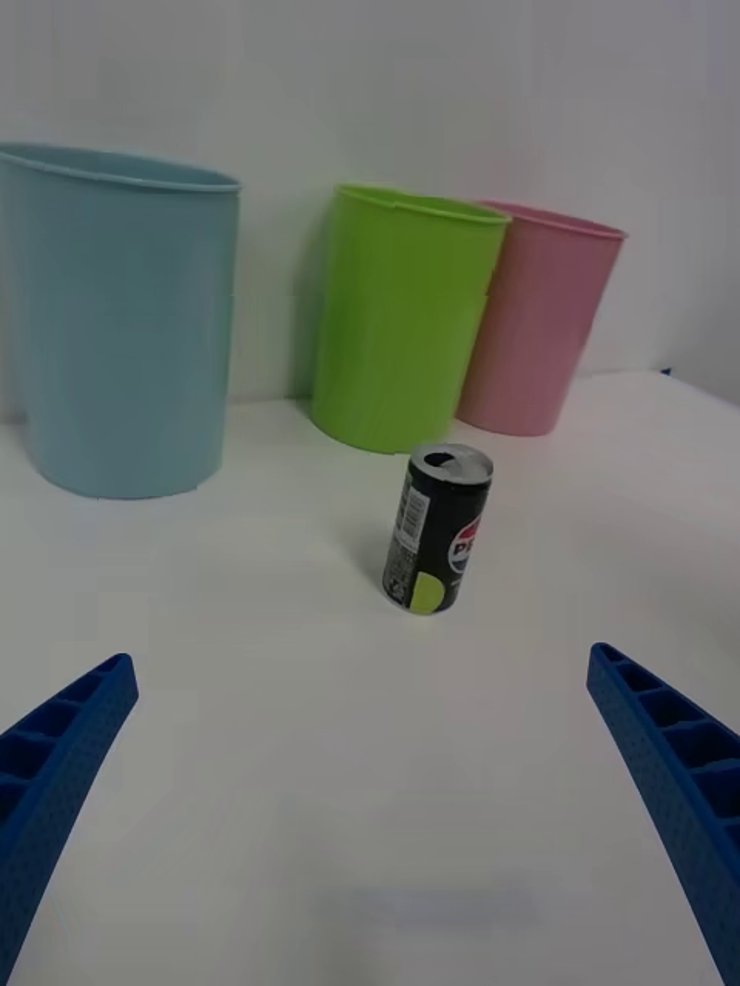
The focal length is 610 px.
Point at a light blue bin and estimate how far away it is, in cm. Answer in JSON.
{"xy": [121, 318], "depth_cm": 38.7}
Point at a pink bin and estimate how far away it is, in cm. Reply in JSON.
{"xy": [540, 318], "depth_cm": 61.7}
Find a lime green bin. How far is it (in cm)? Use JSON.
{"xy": [404, 318], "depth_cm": 52.9}
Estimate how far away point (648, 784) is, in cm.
11.8
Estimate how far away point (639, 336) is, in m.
0.948
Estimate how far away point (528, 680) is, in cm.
35.9
